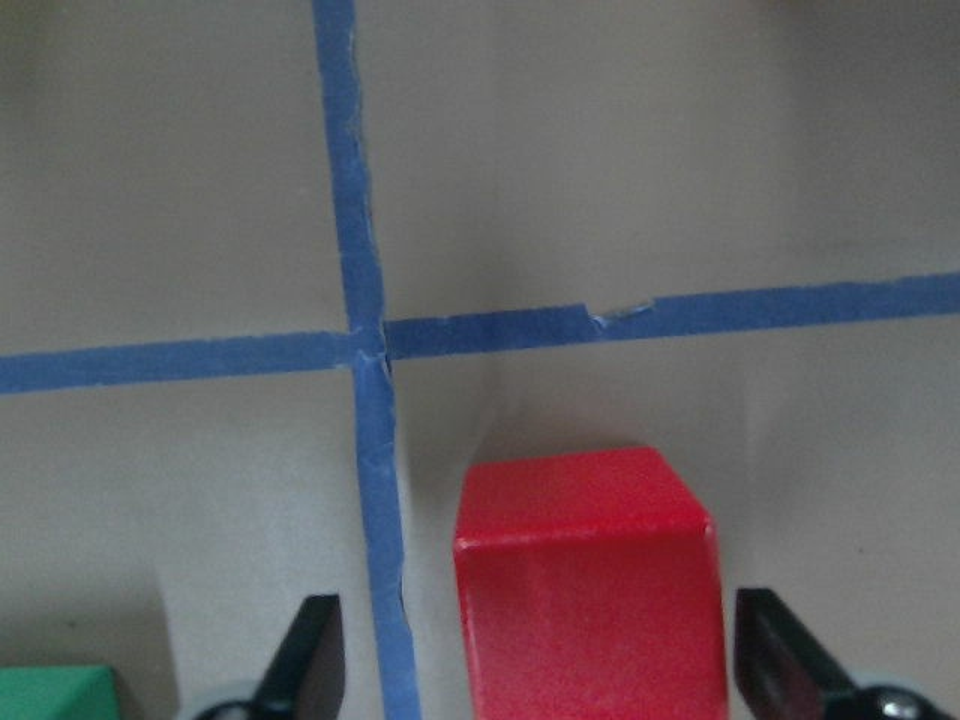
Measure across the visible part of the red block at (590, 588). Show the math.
Actual span ≈ 4.9 cm
Endpoints: (457, 598), (721, 580)
Span in the image = √((721 − 457)² + (598 − 580)²) = 265 px
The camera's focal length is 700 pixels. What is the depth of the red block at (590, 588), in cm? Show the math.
Distance = focal length × actual span ÷ span in the image = 700 × 4.9 ÷ 265 = 12.9 cm
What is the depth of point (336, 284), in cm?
17.2
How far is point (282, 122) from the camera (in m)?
0.167
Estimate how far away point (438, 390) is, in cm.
17.5
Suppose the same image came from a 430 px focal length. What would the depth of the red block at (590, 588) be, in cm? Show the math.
Distance = focal length × actual span ÷ span in the image = 430 × 4.9 ÷ 265 = 8.0 cm
